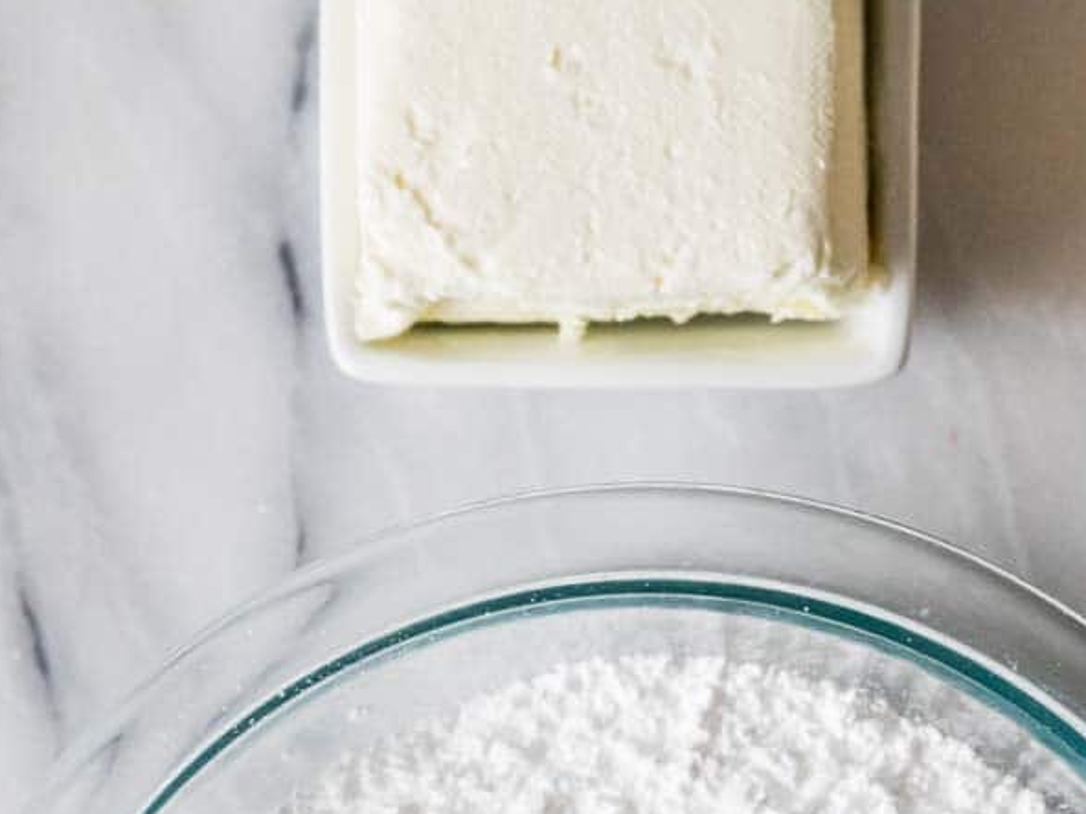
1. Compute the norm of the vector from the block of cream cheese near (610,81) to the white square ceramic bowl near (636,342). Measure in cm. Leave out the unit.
3
